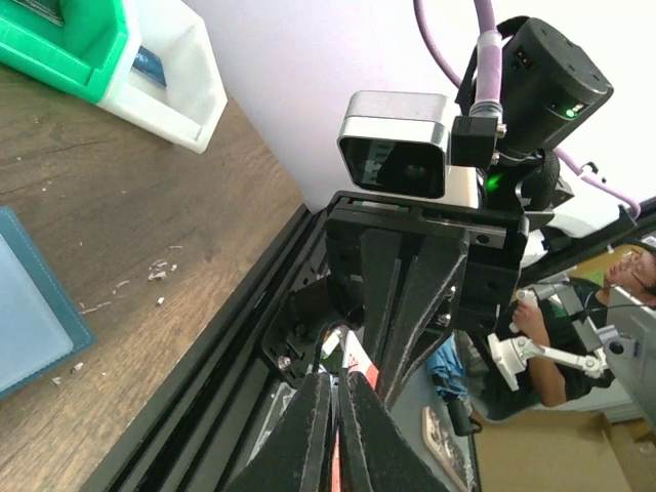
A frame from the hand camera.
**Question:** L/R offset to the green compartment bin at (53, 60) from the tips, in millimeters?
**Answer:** It's 226 millimeters to the left.

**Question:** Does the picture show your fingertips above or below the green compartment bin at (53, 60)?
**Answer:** The fingertips appear below the green compartment bin at (53, 60) in the picture.

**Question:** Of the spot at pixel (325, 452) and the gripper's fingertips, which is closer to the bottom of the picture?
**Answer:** The spot at pixel (325, 452) is nearer the bottom of the picture than the gripper's fingertips.

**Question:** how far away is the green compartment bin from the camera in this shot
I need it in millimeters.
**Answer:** The depth is 321 millimeters.

